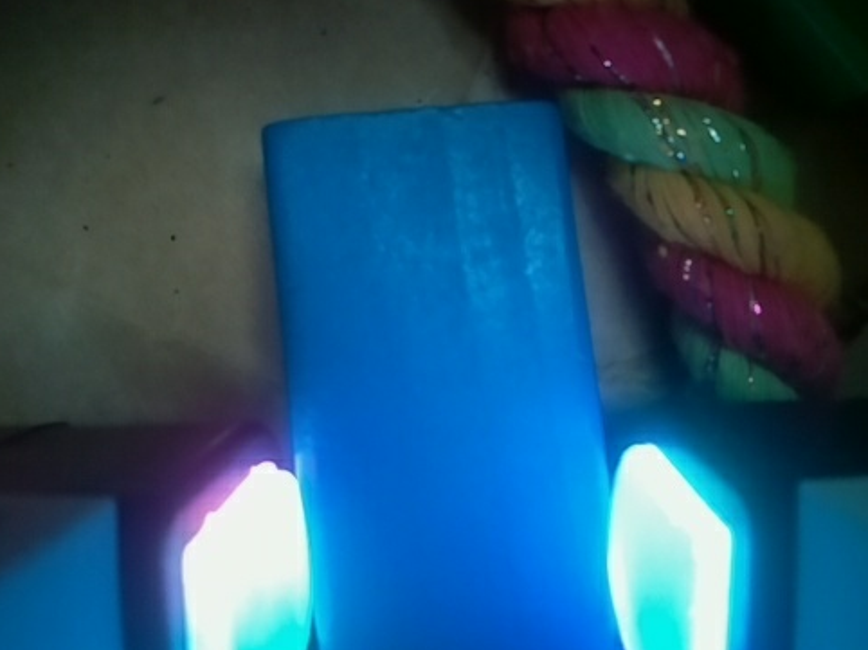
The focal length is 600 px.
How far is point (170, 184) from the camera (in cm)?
7.5
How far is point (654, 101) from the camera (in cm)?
6.4
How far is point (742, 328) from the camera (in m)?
0.063
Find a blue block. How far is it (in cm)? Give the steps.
Location: (445, 397)
Endpoints: (290, 413), (595, 382)
Apparent size = √((595 - 290)² + (413 - 382)²) = 307 px
Actual size ≈ 3.0 cm
Depth = focal length × actual size / apparent size = 600 × 3.0 / 307 = 5.9 cm
